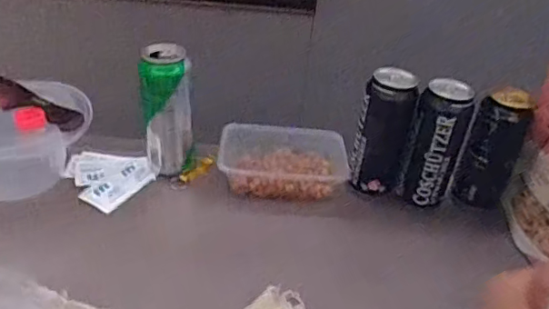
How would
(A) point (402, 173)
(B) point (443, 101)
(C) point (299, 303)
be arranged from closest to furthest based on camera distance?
(C) point (299, 303) < (B) point (443, 101) < (A) point (402, 173)

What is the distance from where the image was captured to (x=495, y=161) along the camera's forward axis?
2.206ft

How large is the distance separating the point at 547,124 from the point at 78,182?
0.594m

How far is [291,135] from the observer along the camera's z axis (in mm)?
724

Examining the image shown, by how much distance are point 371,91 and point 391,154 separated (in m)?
0.086

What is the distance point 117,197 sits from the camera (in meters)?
0.667

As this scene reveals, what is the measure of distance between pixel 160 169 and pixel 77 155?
0.121 m

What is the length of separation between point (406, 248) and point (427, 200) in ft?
0.247

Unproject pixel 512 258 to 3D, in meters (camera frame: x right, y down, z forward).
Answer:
(0.301, 0.132, 0.668)

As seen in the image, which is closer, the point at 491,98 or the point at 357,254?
the point at 491,98

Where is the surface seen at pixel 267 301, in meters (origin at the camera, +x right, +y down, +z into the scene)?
(-0.007, 0.149, 0.536)

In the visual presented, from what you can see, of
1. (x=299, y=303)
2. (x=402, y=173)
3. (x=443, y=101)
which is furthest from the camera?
(x=402, y=173)

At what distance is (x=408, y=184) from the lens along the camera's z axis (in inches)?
26.88

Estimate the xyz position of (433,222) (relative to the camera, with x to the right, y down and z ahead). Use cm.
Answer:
(21.1, 9.0, 70.2)

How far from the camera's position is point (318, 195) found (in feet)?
2.294

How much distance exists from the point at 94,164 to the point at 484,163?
0.514m

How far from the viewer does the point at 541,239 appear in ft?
2.074

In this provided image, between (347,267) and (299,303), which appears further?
(347,267)

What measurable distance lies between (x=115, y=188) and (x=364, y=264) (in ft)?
1.138

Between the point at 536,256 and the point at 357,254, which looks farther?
the point at 357,254

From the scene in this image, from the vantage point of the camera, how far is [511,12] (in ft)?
2.370

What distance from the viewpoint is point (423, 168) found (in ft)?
2.175

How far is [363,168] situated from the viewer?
0.692 m
